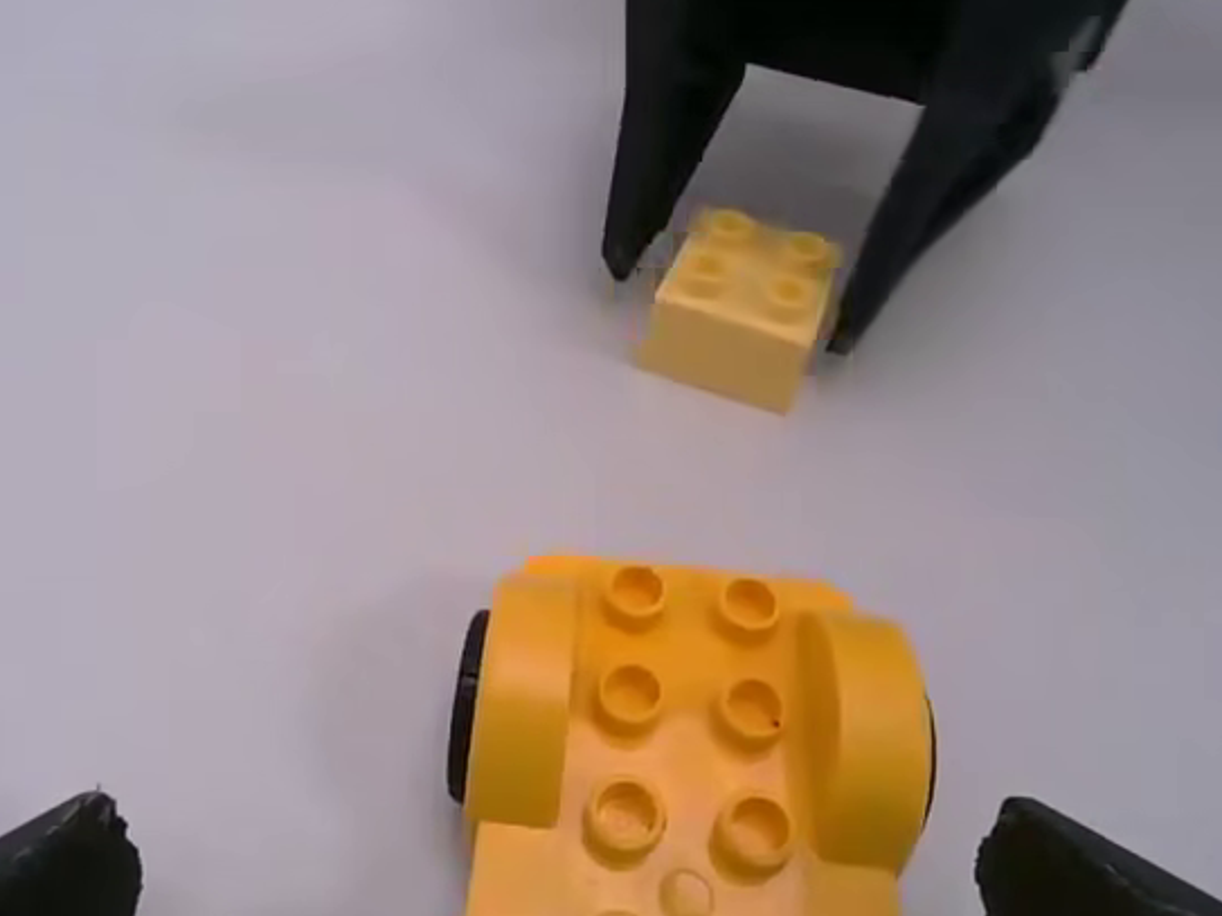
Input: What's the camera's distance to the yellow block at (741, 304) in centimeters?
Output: 17.0 cm.
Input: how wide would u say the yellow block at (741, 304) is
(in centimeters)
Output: 3.2 cm.
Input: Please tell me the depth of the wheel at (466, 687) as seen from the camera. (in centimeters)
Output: 11.2 cm.
